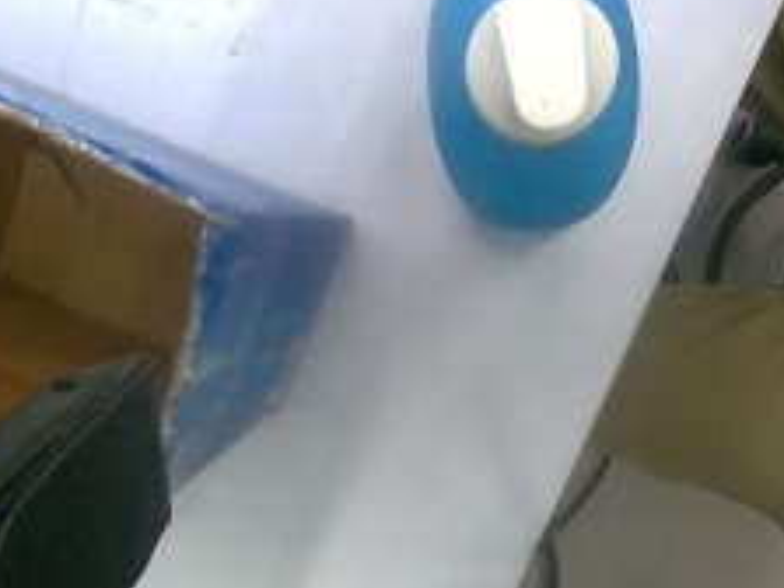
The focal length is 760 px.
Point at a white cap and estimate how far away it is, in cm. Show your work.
Position in the image: (544, 47)
Edge pixels: (488, 116), (597, 7)
Size in the image = sqrt((597 - 488)**2 + (116 - 7)**2) = 154 px
Real size ~ 3.3 cm
Distance = focal length * real size / size in the image = 760 * 3.3 / 154 = 16.3 cm
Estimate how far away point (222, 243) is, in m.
0.198
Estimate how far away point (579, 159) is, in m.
0.174
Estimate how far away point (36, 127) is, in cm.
19.6
